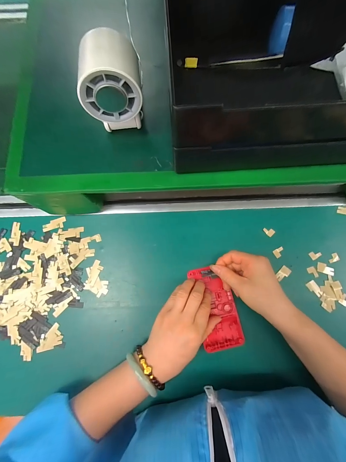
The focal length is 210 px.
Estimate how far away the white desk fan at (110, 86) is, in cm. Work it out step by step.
Edge pixels: (108, 27), (108, 132)
True span ≈ 11.5 cm
Apparent span = 132 - 27 = 105 px
Depth = focal length × true span / apparent span = 210 × 11.5 / 105 = 23.0 cm
